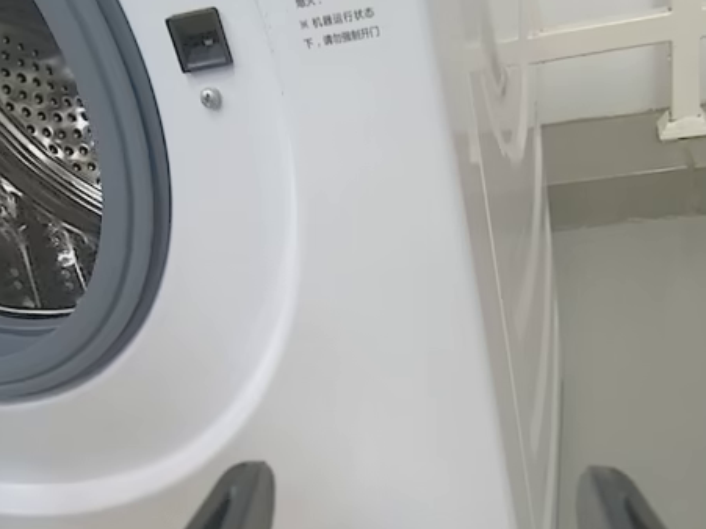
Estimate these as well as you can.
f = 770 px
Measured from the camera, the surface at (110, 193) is thirty-six centimetres away.
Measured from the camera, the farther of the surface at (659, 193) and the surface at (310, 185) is the surface at (659, 193).
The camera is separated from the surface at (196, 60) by thirty-two centimetres.
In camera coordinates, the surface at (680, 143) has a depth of one hundred one centimetres.
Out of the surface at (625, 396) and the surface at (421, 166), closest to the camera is the surface at (421, 166).
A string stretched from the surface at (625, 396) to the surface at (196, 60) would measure fifty-seven centimetres.
